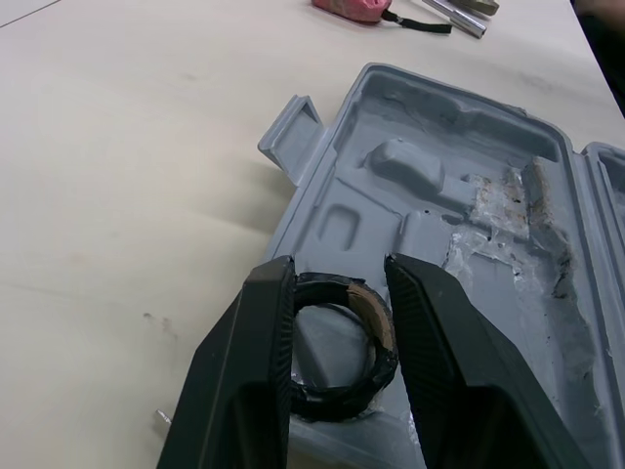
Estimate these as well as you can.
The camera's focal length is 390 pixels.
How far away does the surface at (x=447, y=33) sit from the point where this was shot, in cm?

The depth is 32.2 cm.

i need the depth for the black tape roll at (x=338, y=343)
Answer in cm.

11.9 cm, roughly.

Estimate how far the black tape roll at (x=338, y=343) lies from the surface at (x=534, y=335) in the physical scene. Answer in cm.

Approximately 7.9 cm.

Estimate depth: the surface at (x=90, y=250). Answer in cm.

The depth is 14.4 cm.

